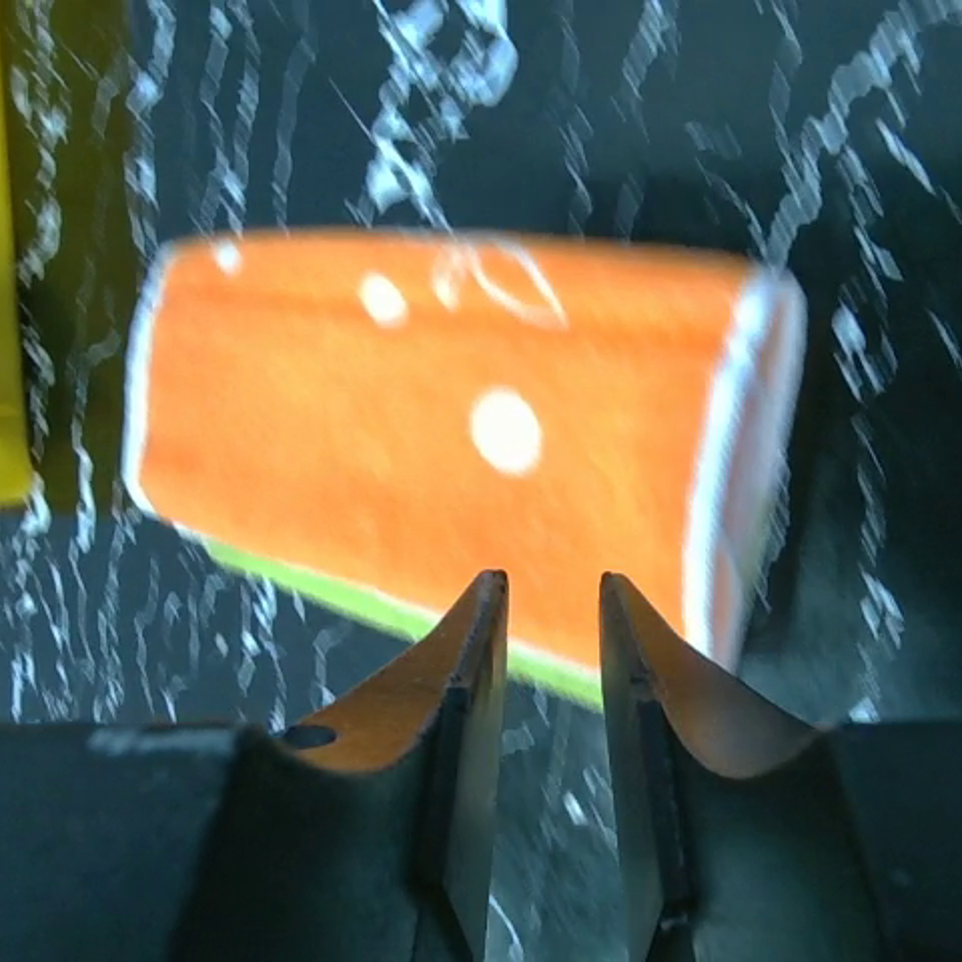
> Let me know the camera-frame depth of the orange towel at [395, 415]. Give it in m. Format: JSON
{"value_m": 0.249}
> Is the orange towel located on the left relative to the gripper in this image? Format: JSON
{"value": true}
